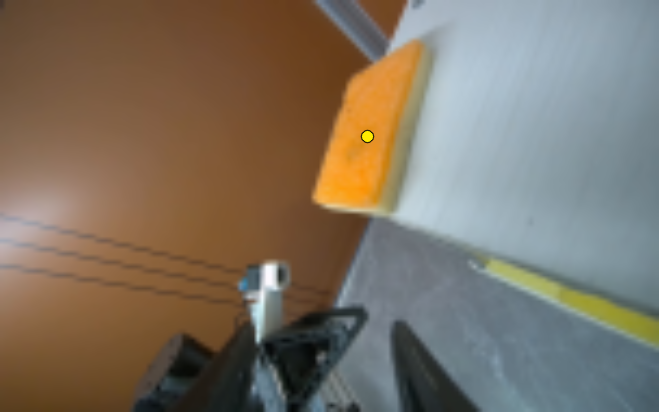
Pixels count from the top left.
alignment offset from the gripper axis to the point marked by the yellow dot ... Right by 0.03 m, then up by 0.05 m.
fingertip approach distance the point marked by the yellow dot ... 0.10 m.
